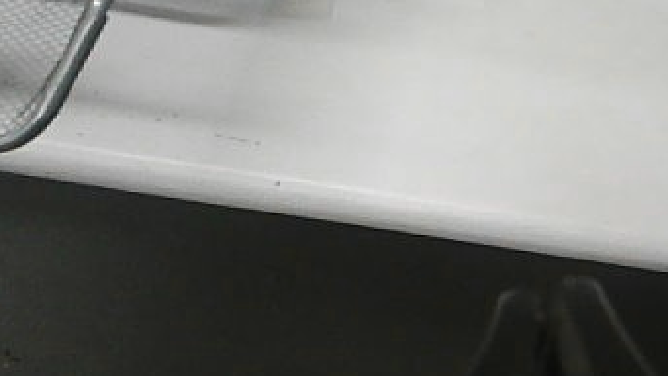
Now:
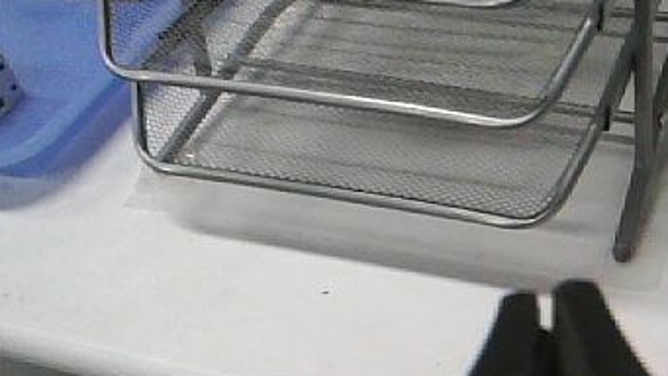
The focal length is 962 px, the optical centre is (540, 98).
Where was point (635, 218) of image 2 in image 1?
out of view
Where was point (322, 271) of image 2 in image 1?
out of view
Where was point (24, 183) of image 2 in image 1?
out of view
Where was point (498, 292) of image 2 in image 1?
[161, 23]
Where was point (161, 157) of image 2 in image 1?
out of view
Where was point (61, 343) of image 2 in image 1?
out of view
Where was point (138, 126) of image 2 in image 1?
out of view
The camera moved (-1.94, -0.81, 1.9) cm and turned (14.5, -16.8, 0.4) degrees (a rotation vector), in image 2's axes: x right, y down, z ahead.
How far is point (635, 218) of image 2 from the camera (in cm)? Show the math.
In image 1: out of view, so can't triangulate
Estimated depth ~ 49.4 cm
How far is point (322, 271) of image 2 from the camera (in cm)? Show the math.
In image 1: out of view, so can't triangulate
Estimated depth ~ 50.2 cm
